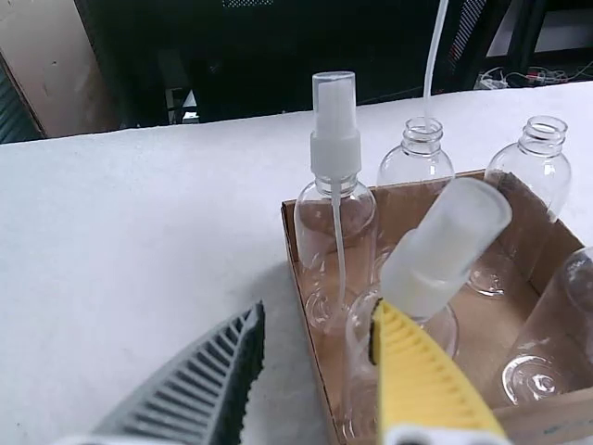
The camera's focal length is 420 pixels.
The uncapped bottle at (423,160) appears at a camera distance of 222 mm.
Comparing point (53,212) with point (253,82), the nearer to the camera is point (53,212).
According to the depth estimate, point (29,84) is 1006 mm from the camera.
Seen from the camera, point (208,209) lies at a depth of 366 mm.
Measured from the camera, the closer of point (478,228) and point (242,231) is point (478,228).
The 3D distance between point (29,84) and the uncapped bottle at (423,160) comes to 1102 mm.
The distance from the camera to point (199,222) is 355 mm.
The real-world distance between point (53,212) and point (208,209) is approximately 141 mm.
